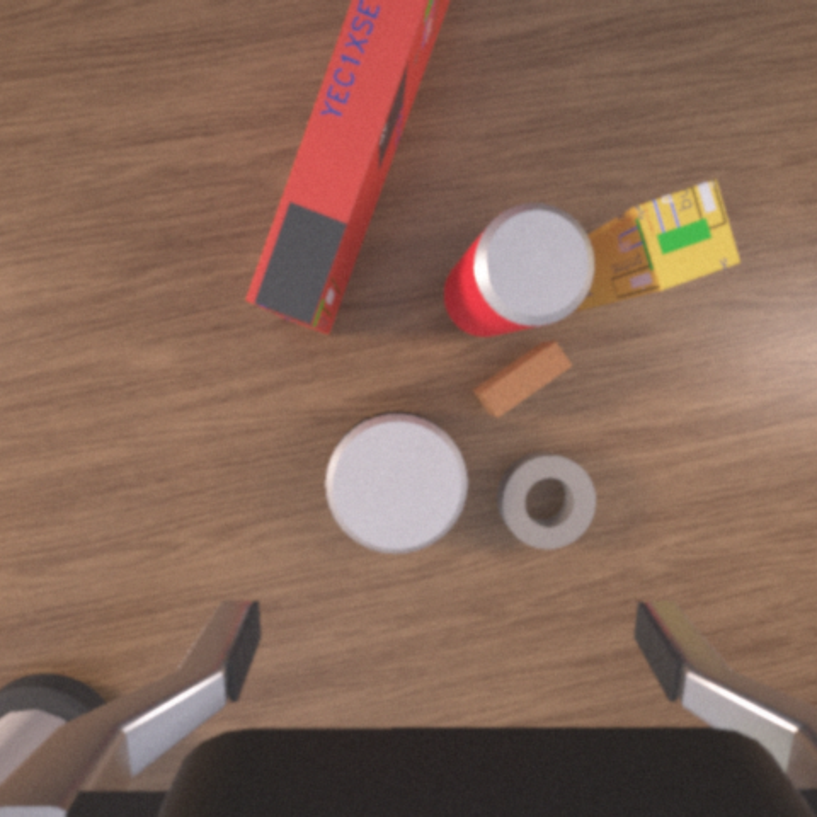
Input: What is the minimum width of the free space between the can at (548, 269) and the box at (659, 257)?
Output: Around 1.1 inches.
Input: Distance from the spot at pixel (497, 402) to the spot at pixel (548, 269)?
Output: Around 4.7 inches.
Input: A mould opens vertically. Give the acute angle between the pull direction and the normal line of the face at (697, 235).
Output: Around 0°.
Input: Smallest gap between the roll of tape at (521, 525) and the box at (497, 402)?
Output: Around 1.4 inches.
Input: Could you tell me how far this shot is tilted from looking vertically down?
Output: Around 5°.
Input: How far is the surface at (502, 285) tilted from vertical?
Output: Around 89°.
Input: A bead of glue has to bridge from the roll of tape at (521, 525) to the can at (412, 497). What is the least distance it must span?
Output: Around 1.0 inches.
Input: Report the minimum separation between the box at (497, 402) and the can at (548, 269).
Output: Around 0.8 inches.
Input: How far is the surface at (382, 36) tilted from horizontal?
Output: Around 0°.
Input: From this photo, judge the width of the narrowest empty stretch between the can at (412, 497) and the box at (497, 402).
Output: Around 1.2 inches.
